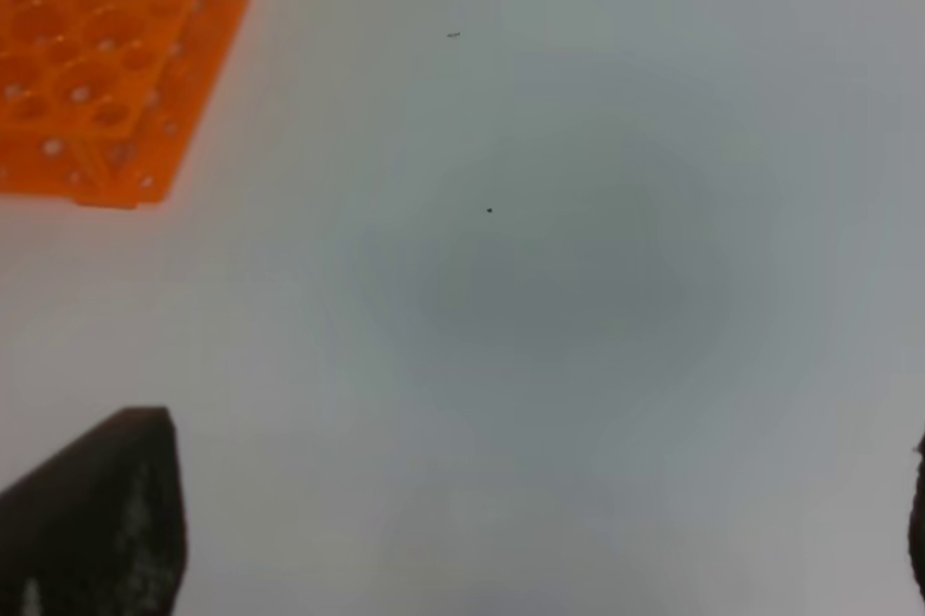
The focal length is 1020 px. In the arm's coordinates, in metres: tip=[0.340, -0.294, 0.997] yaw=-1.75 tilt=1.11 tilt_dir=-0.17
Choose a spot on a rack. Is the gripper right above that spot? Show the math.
Rack: at (79, 62)
Spot straight below the gripper: below the image
Error right in the image ~ -0.176 m
Error up in the image ~ 0.277 m
Image right, in the arm's axes = (cos(yaw), sin(yaw)) = (cos(-1.75), sin(-1.75)) = (-0.178, -0.984)
Image up, in the arm's axes = (-sin(yaw), cos(yaw)) = (0.984, -0.178)
Move = error right * image right + error up * image up = -0.176 * (-0.178, -0.984) + 0.277 * (0.984, -0.178) = (0.304, 0.124) m
New position = tip + move = (0.340, -0.294) + (0.304, 0.124) = (0.644, -0.170) m
Distance to move = sqrt(0.304**2 + 0.124**2) = 0.328 m
Lined up (within 0.02 m)? 0.328 >= 0.02, so no
